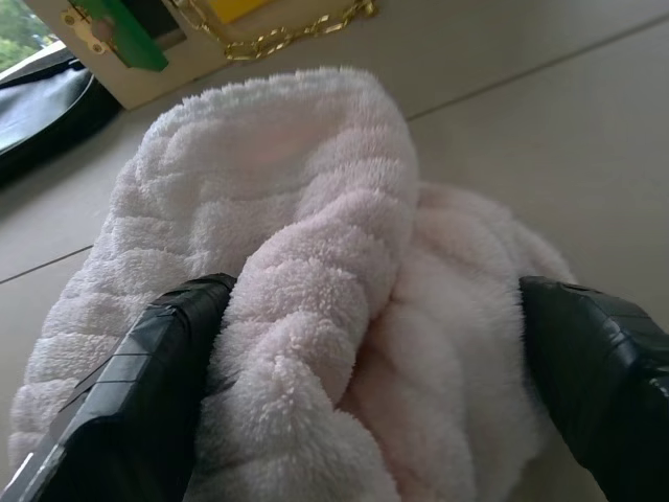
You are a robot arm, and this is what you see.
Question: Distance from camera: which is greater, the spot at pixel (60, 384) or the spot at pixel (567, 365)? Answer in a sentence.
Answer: Comparing how far the spot at pixel (60, 384) and the spot at pixel (567, 365) are from the camera, the farther is the spot at pixel (60, 384).

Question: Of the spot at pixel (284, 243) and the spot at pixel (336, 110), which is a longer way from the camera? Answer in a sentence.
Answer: Seen from the camera, of the spot at pixel (284, 243) and the spot at pixel (336, 110) the further one is the spot at pixel (336, 110).

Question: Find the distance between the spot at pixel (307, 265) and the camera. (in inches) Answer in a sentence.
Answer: The distance between the lens and the spot at pixel (307, 265) is 2.9 inches.

